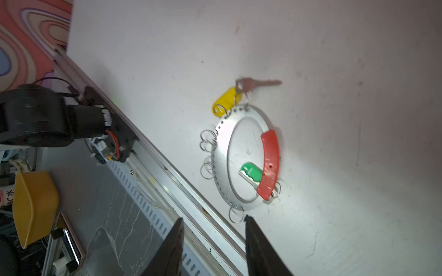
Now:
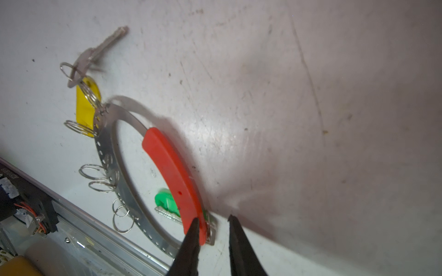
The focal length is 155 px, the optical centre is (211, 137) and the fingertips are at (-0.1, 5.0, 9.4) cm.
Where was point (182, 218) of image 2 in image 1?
[261, 184]
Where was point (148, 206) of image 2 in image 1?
[231, 169]
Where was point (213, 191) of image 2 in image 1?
[285, 174]
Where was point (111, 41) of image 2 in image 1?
[268, 83]
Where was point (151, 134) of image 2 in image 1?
[270, 132]
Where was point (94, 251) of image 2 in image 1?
[152, 187]
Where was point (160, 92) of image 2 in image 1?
[281, 115]
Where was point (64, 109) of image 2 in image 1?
[205, 96]
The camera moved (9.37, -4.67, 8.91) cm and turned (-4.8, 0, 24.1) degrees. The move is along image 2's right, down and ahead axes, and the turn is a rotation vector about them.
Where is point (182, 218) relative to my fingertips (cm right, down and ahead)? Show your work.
Same point in image 1: (261, 184)
Lens distortion: small
With the camera's turn undone = (261, 184) rotated by (4.8, 0, -24.1) degrees = (272, 147)
Disparity in x = 272 - 182 = 90 px
Pixels from centre = 272 - 211 = 61 px
Depth = (focal length * move right - pixels from centre * move ahead) / disparity = (155 * 9.37 - 61 * 8.91) / 90 = (1452.35 - 543.51) / 90 = 908.84 / 90 = 10.1 cm
Right of the camera: about -1.9 cm
Down from the camera: about 4.9 cm
From the fingertips = (right, down, depth) - fingertips = (-1.9, 4.9, 10.1) - (-0.1, 5.0, 9.4) = (-1.8, -0.1, 0.7) cm
Would the fingertips close on that exact spot? maybe
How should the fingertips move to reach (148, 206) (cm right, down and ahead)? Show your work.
Same point in image 1: (231, 169)
Lens distortion: small
With the camera's turn undone = (231, 169) rotated by (4.8, 0, -24.1) degrees = (239, 145)
Disparity in x = 239 - 148 = 91 px
Pixels from centre = 239 - 211 = 28 px
Depth = (focal length * move right - pixels from centre * move ahead) / disparity = (155 * 9.37 - 28 * 8.91) / 91 = (1452.35 - 249.48) / 91 = 1202.87 / 91 = 13.2 cm
Right of the camera: about -5.3 cm
Down from the camera: about 5.5 cm
From the fingertips = (right, down, depth) - fingertips = (-5.3, 5.5, 13.2) - (-0.1, 5.0, 9.4) = (-5.2, 0.5, 3.8) cm
Would the fingertips close on that exact spot? no
